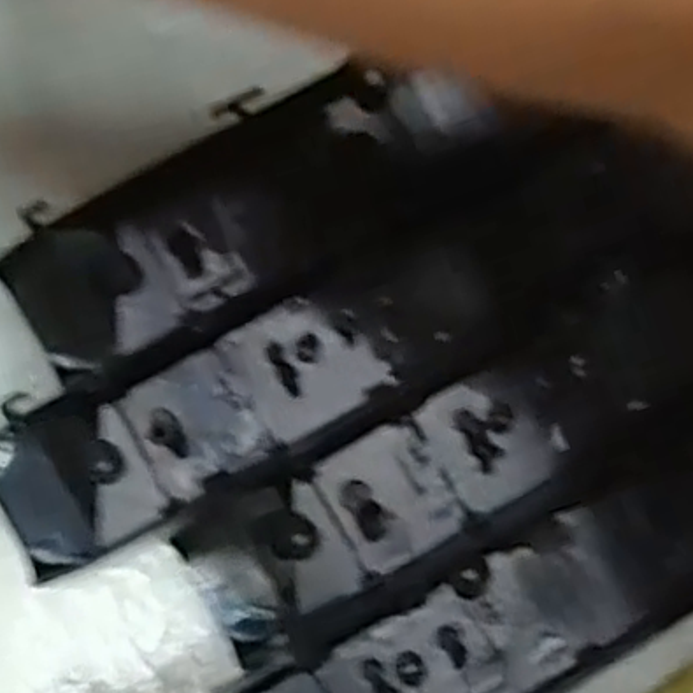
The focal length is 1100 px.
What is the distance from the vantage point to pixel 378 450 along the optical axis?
13.97 inches

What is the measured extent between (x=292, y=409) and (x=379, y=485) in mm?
38

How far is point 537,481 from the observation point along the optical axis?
353mm

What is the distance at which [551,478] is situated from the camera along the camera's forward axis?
353 millimetres

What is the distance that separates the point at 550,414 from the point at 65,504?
15.7cm

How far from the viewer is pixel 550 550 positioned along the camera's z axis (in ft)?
1.141

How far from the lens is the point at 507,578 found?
0.346m

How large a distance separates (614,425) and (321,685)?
0.123 metres

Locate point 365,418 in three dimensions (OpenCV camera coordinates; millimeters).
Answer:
(6, 23, 352)

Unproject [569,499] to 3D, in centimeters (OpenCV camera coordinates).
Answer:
(7.1, 4.8, 35.3)

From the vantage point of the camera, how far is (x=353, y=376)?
0.362 meters

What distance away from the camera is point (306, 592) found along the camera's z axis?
1.141ft

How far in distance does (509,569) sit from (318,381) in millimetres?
85

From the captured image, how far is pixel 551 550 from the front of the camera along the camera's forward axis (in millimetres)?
348

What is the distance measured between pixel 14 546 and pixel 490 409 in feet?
0.511

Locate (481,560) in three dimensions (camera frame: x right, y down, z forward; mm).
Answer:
(42, 66, 343)

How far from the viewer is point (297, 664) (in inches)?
13.34

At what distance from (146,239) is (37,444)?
75mm
